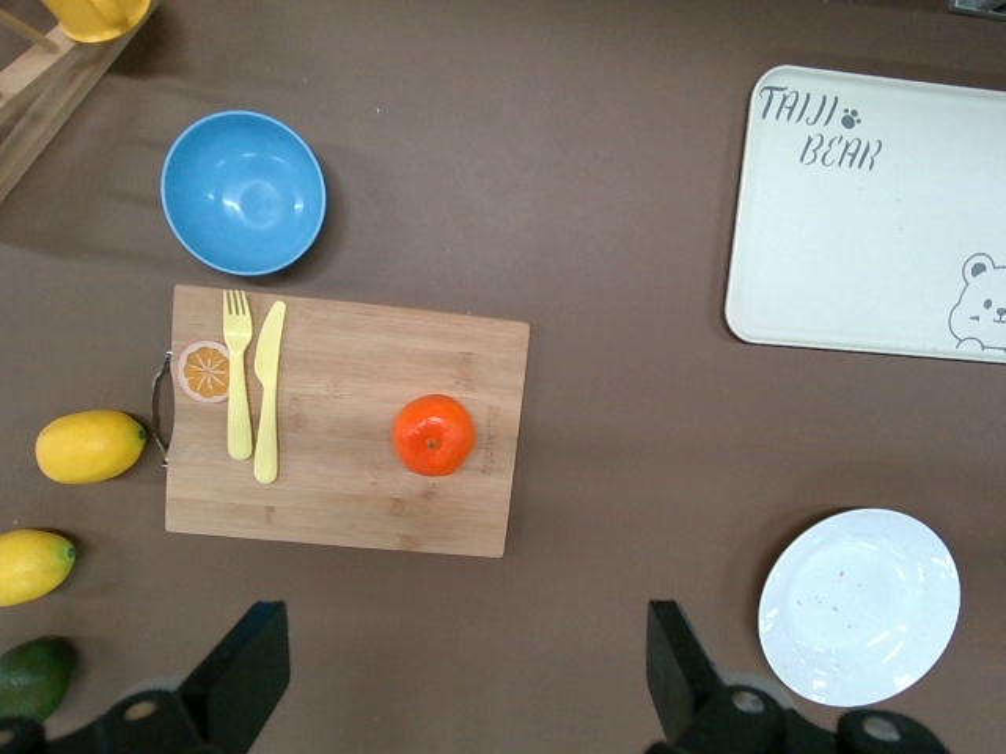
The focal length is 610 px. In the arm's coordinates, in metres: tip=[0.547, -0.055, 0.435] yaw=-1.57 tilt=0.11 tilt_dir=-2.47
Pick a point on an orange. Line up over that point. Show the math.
Orange: pixel (434, 428)
Going straight down, the gripper lands at: (466, 370)
Offset right in the image ≈ -0.030 m
Offset up in the image ≈ -0.042 m
Image right, in the arm's axes = (cos(yaw), sin(yaw)) = (cos(-1.57), sin(-1.57)) = (0.001, -1.000)
Image up, in the arm's axes = (-sin(yaw), cos(yaw)) = (1.000, 0.001)
Move = offset right · image right + offset up · image up = -0.030 · (0.001, -1.000) + (-0.042) · (1.000, 0.001) = (-0.042, 0.030) m
Target = tip + move = (0.547, -0.055) + (-0.042, 0.030) = (0.505, -0.025) m
Distance to move = √((-0.042)² + 0.030²) = 0.052 m
Lined up before moving (within 0.02 m)? 0.052 ≥ 0.02, so no
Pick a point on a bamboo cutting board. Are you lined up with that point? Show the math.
Bamboo cutting board: pixel (354, 360)
Going straight down, the gripper lands at: (466, 370)
Offset right in the image ≈ -0.106 m
Offset up in the image ≈ 0.013 m
Image right, in the arm's axes = (cos(yaw), sin(yaw)) = (cos(-1.57), sin(-1.57)) = (0.001, -1.000)
Image up, in the arm's axes = (-sin(yaw), cos(yaw)) = (1.000, 0.001)
Move = offset right · image right + offset up · image up = -0.106 · (0.001, -1.000) + 0.013 · (1.000, 0.001) = (0.013, 0.106) m
Target = tip + move = (0.547, -0.055) + (0.013, 0.106) = (0.560, 0.051) m
Distance to move = √(0.013² + 0.106²) = 0.107 m
Lined up (within 0.02 m)? 0.107 ≥ 0.02, so no
